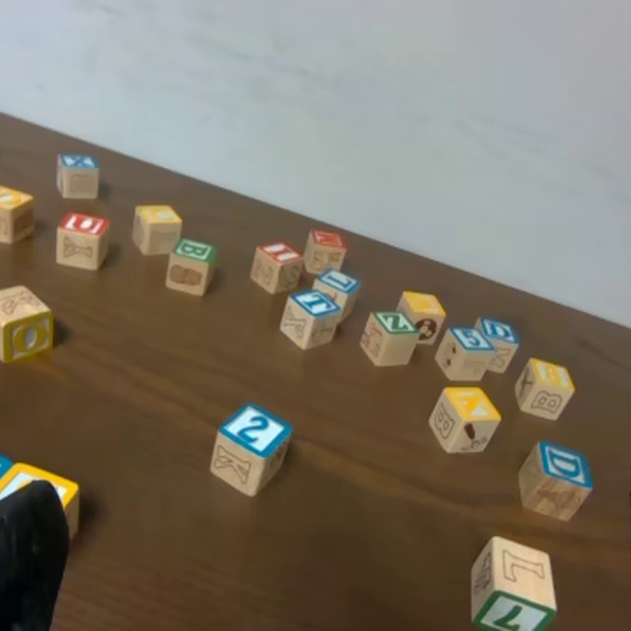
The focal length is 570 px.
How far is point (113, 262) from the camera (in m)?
0.448
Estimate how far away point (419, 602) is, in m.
0.274
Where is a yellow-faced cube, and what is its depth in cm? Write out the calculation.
Pixel: (14, 318)
Edge pixels: (5, 289), (22, 357)
Size in the image = √((22 − 5)² + (357 − 289)²) = 70 px
Actual size ≈ 4.1 cm
Distance = focal length × actual size ÷ size in the image = 570 × 4.1 ÷ 70 = 33.4 cm
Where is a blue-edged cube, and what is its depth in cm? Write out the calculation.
Pixel: (556, 479)
Edge pixels: (520, 469), (590, 493)
Size in the image = √((590 − 520)² + (493 − 469)²) = 74 px
Actual size ≈ 4.2 cm
Distance = focal length × actual size ÷ size in the image = 570 × 4.2 ÷ 74 = 32.4 cm
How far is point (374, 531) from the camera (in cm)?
30.1
